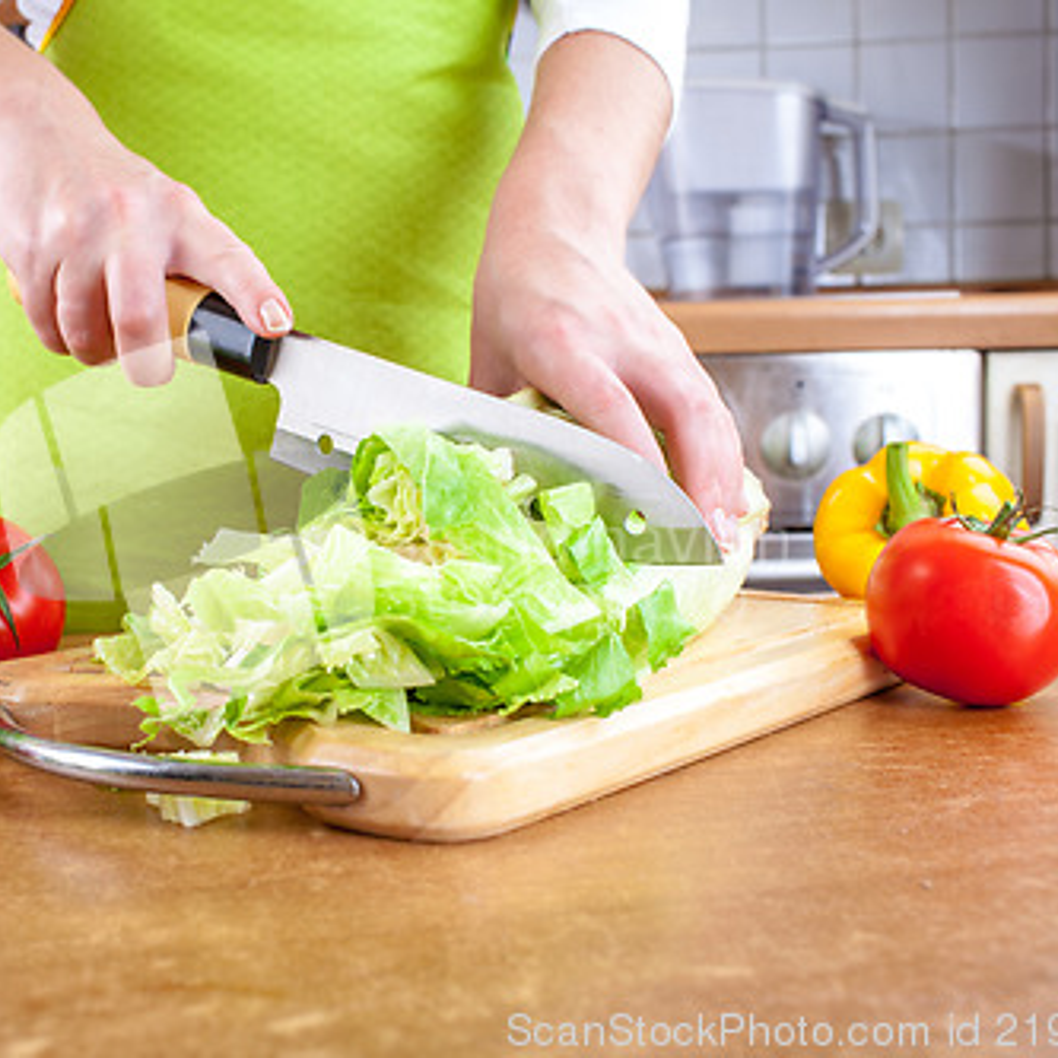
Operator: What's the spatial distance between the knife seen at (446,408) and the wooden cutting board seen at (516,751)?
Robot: 16.6 centimeters.
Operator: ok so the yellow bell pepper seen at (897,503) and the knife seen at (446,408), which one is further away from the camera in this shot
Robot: The yellow bell pepper.
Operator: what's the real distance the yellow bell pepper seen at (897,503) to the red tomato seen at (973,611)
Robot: 20.4 centimeters.
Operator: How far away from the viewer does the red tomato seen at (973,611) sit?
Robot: 88.7 centimeters.
